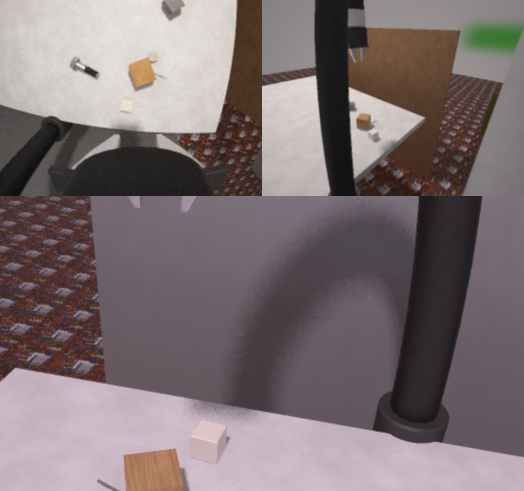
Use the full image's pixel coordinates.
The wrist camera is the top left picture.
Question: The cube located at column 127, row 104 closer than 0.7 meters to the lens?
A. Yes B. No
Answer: A

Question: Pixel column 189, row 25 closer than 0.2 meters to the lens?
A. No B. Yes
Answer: A

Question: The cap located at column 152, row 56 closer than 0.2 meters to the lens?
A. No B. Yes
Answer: A

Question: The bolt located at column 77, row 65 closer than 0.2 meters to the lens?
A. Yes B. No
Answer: B

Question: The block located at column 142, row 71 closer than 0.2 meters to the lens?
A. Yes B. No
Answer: B

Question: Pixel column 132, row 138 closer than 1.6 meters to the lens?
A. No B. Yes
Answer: B

